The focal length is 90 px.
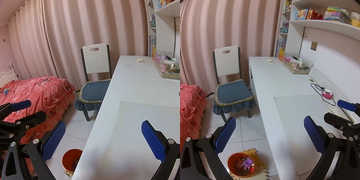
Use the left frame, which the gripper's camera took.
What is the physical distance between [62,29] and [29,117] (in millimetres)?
1568

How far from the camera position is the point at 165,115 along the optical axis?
0.298 metres

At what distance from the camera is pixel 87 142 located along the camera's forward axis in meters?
0.305

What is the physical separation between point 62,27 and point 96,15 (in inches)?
23.13

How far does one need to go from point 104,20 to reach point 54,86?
1.091m

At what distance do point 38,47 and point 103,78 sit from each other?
145.7 centimetres

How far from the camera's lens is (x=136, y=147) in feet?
0.795

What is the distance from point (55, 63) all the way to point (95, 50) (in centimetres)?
82.1

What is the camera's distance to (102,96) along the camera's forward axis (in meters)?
0.984

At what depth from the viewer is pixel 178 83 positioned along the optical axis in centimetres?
44.2

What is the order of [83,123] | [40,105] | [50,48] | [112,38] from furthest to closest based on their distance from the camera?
[50,48] > [83,123] > [112,38] > [40,105]

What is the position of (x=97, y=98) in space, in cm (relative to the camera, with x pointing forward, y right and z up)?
(97.1, 7.8, -9.1)

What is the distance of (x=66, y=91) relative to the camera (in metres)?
1.366

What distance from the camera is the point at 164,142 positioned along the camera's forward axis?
0.176 feet

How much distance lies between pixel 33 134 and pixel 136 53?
1.611m

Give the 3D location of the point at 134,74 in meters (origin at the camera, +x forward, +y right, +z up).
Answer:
(0.640, 0.330, 0.121)

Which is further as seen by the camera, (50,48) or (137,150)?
(50,48)

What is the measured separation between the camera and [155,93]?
0.427 metres

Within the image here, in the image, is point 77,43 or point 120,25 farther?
point 77,43

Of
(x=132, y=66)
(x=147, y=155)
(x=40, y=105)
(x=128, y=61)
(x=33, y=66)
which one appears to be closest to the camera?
(x=147, y=155)

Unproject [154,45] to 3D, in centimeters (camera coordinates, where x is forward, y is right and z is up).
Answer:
(77.6, 69.7, 51.6)

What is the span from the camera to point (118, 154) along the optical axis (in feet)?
0.785

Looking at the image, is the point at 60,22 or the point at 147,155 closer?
the point at 147,155
